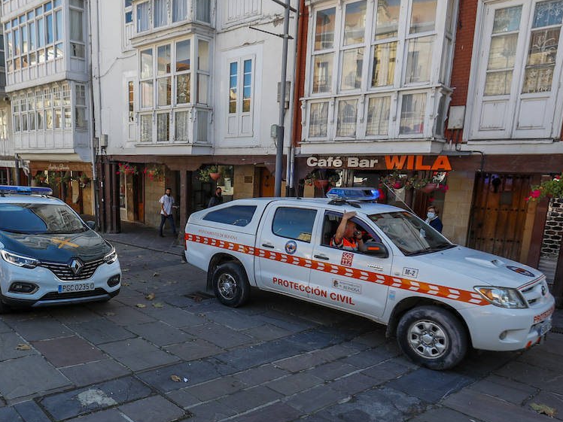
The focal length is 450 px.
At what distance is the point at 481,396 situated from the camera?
5.43 meters

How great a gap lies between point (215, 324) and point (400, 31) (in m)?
7.98

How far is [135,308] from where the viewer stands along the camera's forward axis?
7454mm

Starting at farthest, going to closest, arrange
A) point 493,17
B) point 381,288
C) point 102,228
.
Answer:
1. point 102,228
2. point 493,17
3. point 381,288

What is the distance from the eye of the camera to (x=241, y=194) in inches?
626

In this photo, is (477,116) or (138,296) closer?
(138,296)

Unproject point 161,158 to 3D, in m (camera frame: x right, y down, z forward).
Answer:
(-4.28, -1.85, 15.69)

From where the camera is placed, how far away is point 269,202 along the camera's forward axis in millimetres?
7892

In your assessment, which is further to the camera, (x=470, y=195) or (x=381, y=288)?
(x=470, y=195)

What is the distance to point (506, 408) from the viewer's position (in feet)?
17.0

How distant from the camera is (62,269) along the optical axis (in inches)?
247

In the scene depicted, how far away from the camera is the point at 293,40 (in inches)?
513

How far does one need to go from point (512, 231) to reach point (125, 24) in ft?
45.5

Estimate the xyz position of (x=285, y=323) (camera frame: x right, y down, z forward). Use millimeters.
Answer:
(32, 1826, 7292)

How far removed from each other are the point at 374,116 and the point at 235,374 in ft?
26.4

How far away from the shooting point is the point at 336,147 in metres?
12.1

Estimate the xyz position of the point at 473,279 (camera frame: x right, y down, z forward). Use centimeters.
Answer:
(219, 84, 584)

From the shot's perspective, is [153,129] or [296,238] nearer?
[296,238]

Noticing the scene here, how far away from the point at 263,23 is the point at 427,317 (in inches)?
399

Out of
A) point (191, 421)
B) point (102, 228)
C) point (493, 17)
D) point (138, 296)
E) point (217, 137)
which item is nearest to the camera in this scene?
point (191, 421)

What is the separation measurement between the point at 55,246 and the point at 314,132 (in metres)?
7.73

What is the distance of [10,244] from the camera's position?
6245 millimetres

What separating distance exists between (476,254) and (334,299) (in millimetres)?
1986
